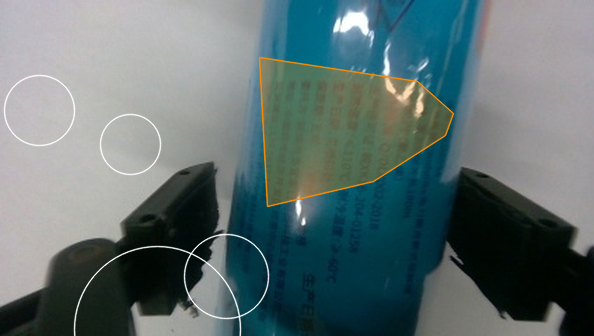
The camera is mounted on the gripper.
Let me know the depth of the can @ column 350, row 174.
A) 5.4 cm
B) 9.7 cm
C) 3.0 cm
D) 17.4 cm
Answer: A
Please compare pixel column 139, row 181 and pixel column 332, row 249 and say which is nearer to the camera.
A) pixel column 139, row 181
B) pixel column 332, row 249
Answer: B
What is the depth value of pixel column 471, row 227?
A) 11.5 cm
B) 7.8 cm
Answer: B
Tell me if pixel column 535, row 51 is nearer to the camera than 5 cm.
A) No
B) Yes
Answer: A
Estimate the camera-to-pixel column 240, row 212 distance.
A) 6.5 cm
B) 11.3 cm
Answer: A
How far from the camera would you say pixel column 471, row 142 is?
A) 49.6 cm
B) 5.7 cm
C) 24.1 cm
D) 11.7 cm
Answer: D
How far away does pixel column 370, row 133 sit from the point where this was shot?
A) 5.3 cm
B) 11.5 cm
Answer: A
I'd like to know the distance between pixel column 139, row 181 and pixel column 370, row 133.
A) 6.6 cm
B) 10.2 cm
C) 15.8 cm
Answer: B
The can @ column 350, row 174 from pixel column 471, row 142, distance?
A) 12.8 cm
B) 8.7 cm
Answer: B
